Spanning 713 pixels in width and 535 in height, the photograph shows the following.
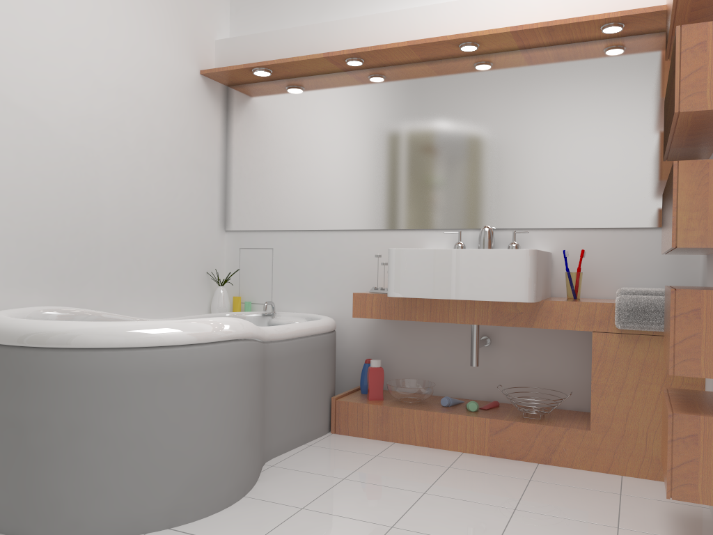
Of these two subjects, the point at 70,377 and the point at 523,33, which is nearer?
the point at 70,377

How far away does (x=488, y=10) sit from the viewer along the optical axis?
2996 millimetres

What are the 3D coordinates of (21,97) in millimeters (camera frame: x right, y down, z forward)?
(-1372, -698, 2532)

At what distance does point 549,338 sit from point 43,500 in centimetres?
223

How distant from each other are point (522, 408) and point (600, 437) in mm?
345

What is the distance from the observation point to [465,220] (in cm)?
317

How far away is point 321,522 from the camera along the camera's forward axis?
2.02 m

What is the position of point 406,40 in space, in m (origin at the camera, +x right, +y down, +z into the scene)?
(0.26, -1.16, 3.17)

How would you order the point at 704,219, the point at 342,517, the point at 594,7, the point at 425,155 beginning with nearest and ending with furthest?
the point at 704,219, the point at 342,517, the point at 594,7, the point at 425,155

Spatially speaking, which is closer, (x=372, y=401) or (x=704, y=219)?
(x=704, y=219)

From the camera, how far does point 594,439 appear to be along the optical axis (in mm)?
2583

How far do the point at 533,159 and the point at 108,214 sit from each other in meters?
2.08

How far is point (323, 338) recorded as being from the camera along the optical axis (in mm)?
3031

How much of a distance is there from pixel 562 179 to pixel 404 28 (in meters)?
1.12

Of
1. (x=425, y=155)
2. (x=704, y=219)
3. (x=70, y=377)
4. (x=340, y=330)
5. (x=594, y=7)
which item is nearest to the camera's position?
(x=704, y=219)

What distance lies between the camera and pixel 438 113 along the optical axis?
3.23 metres

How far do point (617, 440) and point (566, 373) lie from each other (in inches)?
18.8

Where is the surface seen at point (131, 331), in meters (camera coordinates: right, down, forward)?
(-0.69, 0.20, 1.90)

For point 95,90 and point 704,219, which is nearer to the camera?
point 704,219

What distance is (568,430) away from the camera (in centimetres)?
263

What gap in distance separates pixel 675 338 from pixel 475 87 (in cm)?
182

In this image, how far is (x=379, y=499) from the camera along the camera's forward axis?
224 centimetres

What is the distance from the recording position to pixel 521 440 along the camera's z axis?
2.71 metres
